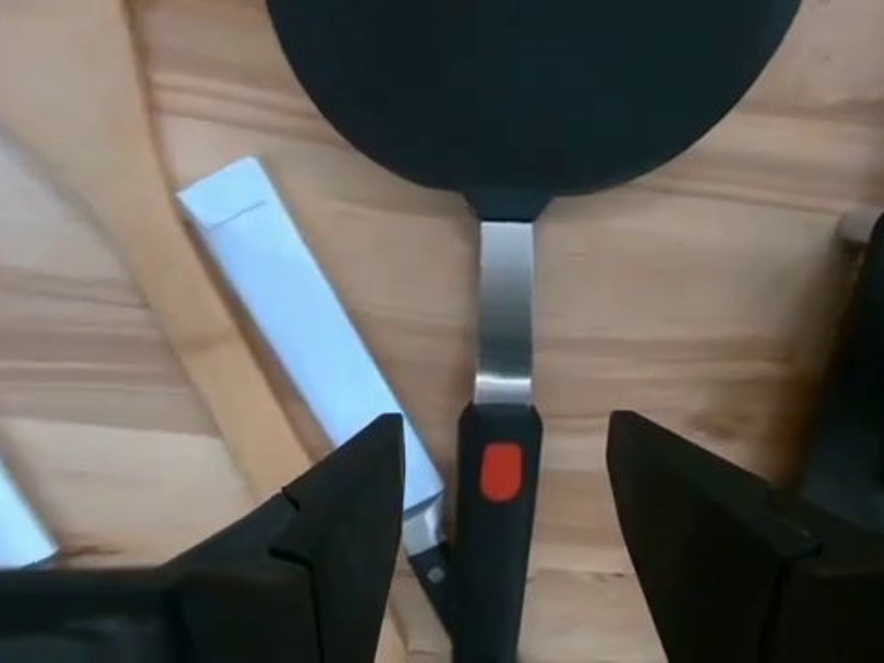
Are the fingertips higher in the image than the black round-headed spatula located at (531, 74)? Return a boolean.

False.

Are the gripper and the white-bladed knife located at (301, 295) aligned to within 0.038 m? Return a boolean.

false

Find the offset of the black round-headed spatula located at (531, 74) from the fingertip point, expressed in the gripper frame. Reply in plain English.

0.009 m right, 0.064 m up and 0.085 m forward.

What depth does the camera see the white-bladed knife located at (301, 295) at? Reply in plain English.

About 0.192 m.

